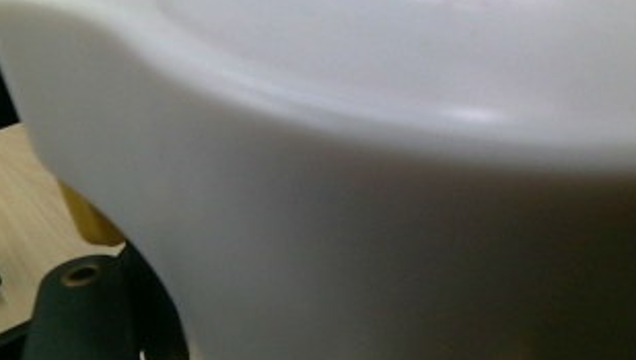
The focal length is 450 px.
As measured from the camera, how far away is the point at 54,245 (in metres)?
0.347

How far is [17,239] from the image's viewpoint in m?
0.349

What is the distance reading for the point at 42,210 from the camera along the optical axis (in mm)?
376

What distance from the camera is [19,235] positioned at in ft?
1.159

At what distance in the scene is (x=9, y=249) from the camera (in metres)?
0.342

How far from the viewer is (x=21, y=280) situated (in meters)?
0.318

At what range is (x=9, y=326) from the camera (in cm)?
29.1
